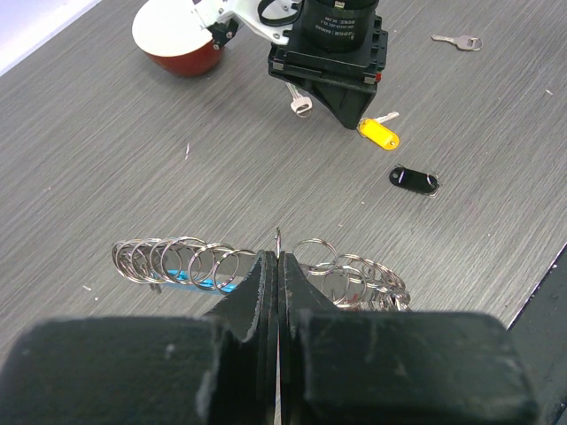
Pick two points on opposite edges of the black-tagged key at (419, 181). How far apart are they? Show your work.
Physical size ≈ 5.0 cm
Opposite edges: (391, 172), (438, 188)
Apparent size = √((438 − 391)² + (188 − 172)²) = 50 px
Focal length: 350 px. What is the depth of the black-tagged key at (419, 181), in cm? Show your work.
Distance = focal length × physical size / apparent size = 350 × 5.0 / 50 = 35.0 cm
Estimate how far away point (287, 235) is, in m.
0.36
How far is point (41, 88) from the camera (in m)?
0.48
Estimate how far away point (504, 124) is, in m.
0.38
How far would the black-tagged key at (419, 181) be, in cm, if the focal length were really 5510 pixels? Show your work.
Distance = focal length × physical size / apparent size = 5510 × 5.0 / 50 = 551.0 cm
